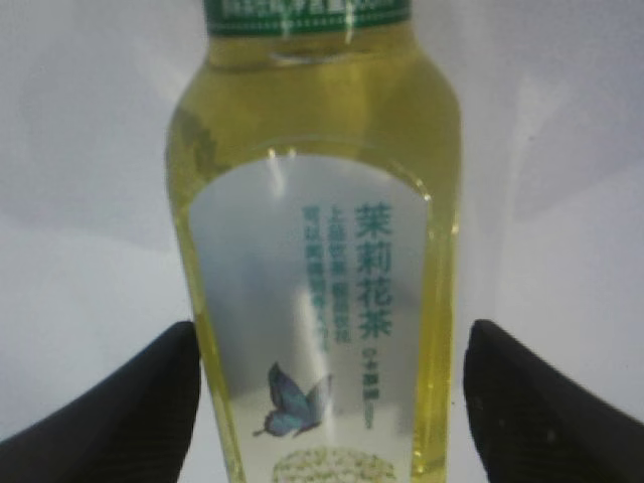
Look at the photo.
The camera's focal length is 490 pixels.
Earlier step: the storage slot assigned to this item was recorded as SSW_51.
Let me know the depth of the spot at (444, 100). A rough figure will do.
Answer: Approx. 13 cm
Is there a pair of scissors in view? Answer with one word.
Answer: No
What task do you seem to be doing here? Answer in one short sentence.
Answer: I seem to be lining up my gripper to grasp a bottle of tea.
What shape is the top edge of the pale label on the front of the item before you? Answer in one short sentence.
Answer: The top edge of the label is a rounded arch.
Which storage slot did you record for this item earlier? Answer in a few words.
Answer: Slot SSW_51
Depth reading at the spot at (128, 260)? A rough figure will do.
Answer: Approx. 16 cm
